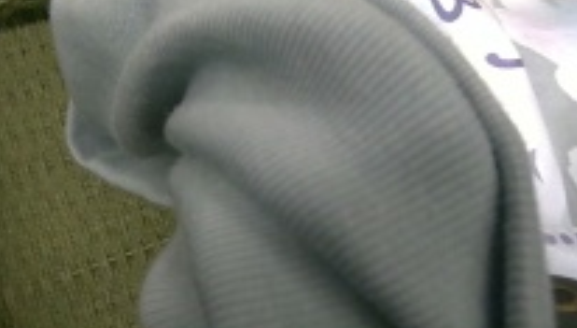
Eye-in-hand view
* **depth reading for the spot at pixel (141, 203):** 40.8 centimetres
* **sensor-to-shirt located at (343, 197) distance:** 6.4 centimetres
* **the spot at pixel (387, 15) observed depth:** 6.8 centimetres
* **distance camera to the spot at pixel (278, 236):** 6.7 centimetres
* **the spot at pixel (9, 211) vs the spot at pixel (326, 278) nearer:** The spot at pixel (326, 278)
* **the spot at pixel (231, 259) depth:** 6.7 centimetres
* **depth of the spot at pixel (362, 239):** 6.3 centimetres
